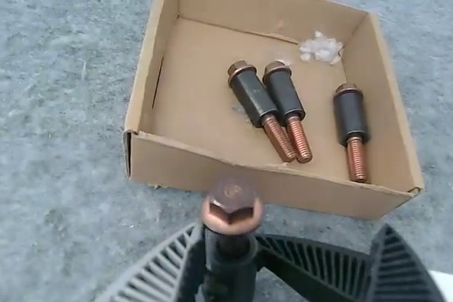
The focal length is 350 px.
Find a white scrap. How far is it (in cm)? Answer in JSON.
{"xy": [320, 47], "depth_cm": 27.7}
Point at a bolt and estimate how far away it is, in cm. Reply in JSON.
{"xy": [232, 211], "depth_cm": 10.7}
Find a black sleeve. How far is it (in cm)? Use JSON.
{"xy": [229, 272], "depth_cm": 12.4}
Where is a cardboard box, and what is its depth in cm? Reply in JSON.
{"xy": [229, 169], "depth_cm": 17.3}
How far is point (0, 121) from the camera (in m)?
0.194
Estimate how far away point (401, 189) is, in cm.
19.5
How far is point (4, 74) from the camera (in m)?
0.211
